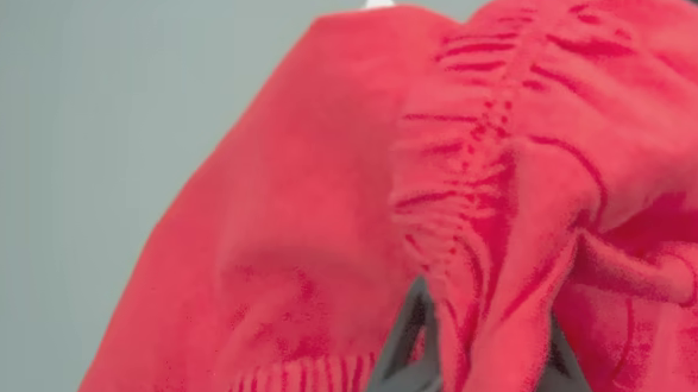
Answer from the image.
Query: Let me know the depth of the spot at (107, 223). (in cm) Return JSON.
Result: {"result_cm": 40.6}
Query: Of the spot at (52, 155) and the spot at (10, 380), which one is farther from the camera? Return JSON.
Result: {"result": "spot at (52, 155)"}
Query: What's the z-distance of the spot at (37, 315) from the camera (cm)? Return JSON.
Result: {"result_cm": 38.4}
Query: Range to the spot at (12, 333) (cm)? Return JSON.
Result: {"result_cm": 38.0}
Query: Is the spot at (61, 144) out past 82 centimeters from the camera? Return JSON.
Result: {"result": false}
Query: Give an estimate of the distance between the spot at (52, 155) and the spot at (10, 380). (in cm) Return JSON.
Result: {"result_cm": 14.6}
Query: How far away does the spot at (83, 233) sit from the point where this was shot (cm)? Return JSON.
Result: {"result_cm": 40.4}
